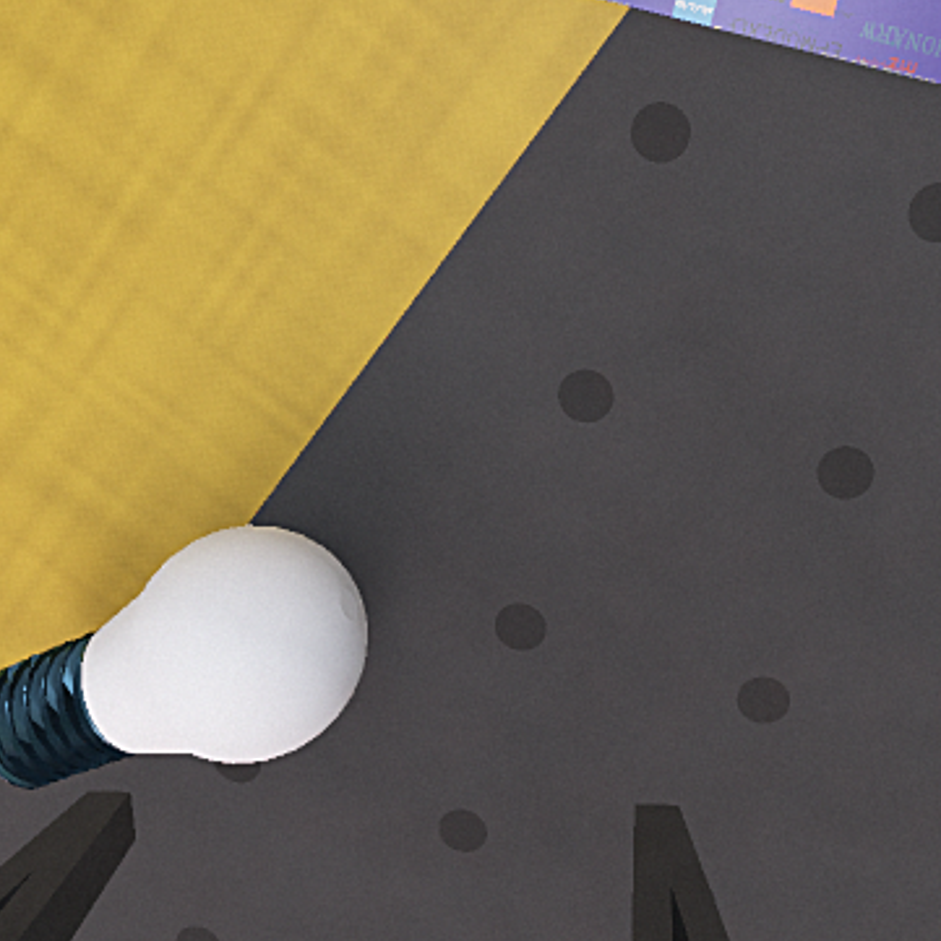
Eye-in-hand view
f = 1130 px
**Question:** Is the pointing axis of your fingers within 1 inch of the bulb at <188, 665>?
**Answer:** No.

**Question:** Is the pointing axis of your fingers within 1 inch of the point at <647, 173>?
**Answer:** No.

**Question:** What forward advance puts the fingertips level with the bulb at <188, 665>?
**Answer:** 8.8 centimeters.

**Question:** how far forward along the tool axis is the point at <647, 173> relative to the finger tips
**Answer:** 12.5 centimeters.

